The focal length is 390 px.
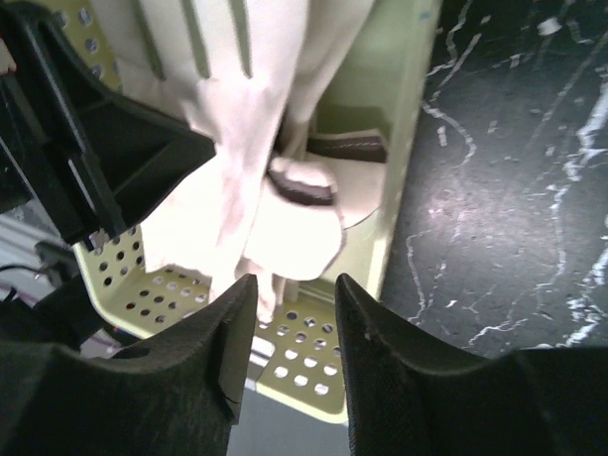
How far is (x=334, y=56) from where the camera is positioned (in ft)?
0.591

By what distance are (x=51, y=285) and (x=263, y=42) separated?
464 millimetres

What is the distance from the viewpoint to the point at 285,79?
17.5 centimetres

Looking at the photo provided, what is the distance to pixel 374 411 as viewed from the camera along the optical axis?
7.2 centimetres

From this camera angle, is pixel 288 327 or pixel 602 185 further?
pixel 288 327

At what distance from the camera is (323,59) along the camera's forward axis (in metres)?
0.181

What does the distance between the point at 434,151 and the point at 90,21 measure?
21.4 centimetres

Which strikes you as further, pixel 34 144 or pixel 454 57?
pixel 454 57

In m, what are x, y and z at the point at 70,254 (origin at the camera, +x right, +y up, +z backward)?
(-0.263, -0.030, -0.434)

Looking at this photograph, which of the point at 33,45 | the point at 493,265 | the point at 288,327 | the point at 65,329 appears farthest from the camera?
the point at 65,329

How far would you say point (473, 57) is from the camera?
18.7 centimetres

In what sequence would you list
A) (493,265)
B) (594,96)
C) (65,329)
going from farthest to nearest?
(65,329)
(493,265)
(594,96)

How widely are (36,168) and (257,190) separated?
0.092 meters

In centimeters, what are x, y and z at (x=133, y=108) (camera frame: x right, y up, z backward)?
(-7.8, 5.5, -17.8)

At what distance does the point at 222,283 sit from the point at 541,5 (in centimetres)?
20.8

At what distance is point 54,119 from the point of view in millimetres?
152

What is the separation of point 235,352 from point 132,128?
0.440 feet

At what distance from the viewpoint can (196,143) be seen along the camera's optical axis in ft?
0.724

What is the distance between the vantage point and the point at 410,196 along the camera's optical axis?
0.235 meters

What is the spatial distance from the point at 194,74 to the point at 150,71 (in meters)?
0.030

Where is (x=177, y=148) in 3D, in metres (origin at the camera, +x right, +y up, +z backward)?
(-0.069, 0.043, -0.210)

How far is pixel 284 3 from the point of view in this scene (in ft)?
0.524

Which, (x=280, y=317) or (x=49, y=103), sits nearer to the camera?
(x=49, y=103)
